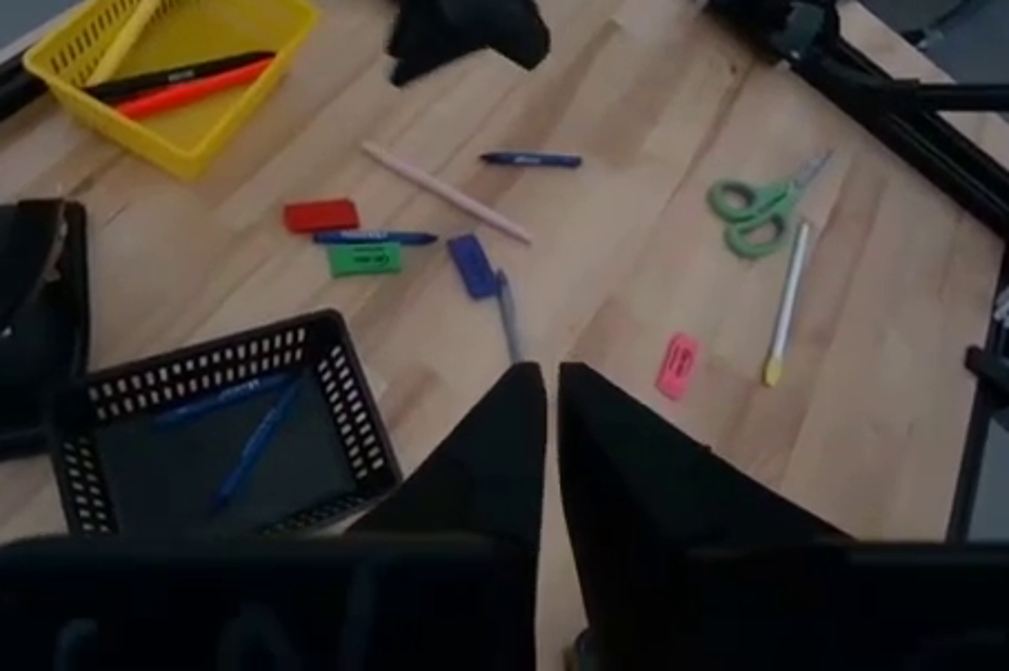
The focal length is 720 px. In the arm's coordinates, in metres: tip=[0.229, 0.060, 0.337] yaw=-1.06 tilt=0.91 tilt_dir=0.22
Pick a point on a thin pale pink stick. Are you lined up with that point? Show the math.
Thin pale pink stick: pixel (472, 205)
Where the gripper would land, going straight down: (299, 601)
Gap right in the image: about 0.091 m
Gap up in the image: about 0.272 m
Image right, in the arm's axes = (cos(yaw), sin(yaw)) = (cos(-1.06), sin(-1.06)) = (0.489, -0.872)
Image up, in the arm's axes = (-sin(yaw), cos(yaw)) = (0.872, 0.489)
Move = gap right * image right + gap up * image up = 0.091 * (0.489, -0.872) + 0.272 * (0.872, 0.489) = (0.282, 0.054) m
Target = tip + move = (0.229, 0.060) + (0.282, 0.054) = (0.511, 0.114) m
Distance to move = sqrt(0.282^2 + 0.054^2) = 0.287 m
Lined up (within 0.02 m)? 0.287 >= 0.02, so no
